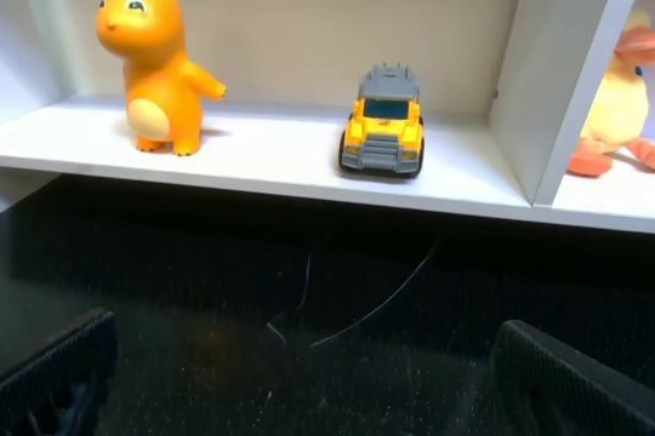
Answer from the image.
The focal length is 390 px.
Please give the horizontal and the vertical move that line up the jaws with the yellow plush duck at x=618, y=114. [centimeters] right 23.8 cm, then up 1.3 cm
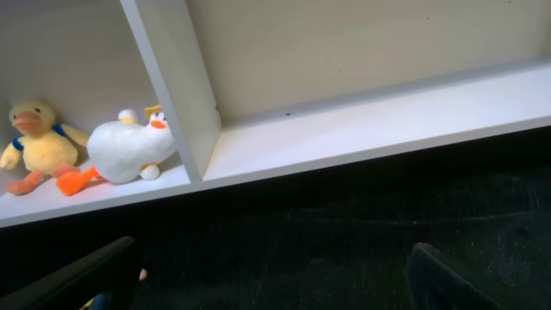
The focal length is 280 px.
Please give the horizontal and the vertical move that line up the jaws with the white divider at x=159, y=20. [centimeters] left 12.2 cm, then up 6.2 cm
